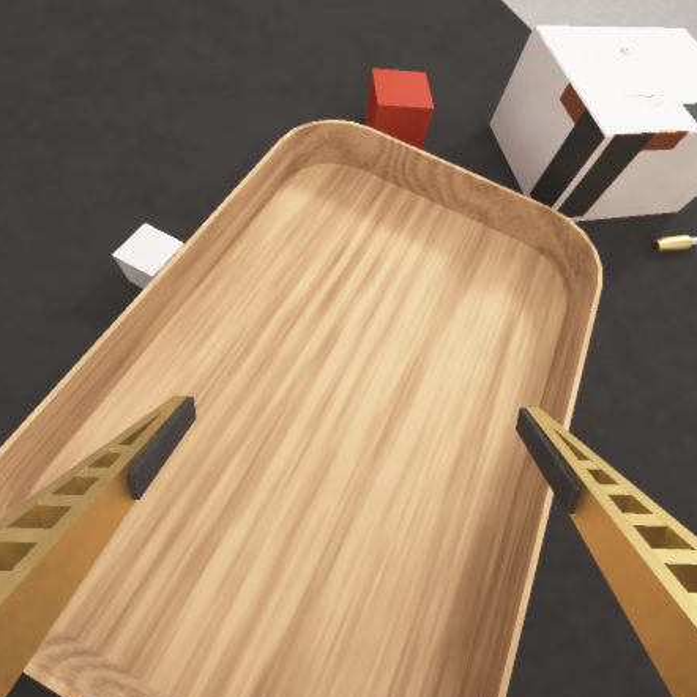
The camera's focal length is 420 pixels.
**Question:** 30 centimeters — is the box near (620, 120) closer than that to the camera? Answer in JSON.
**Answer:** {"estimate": true}

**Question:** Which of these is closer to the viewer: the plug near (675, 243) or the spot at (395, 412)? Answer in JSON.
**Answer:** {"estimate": "spot at (395, 412)"}

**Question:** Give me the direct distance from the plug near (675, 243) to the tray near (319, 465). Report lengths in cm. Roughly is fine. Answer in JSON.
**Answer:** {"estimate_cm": 26}

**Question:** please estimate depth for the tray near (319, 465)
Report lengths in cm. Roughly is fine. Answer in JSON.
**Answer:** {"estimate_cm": 18}

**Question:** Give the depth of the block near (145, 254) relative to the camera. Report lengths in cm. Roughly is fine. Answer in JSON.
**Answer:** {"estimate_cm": 20}

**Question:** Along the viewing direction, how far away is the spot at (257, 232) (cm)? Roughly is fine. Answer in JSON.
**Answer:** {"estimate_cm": 23}

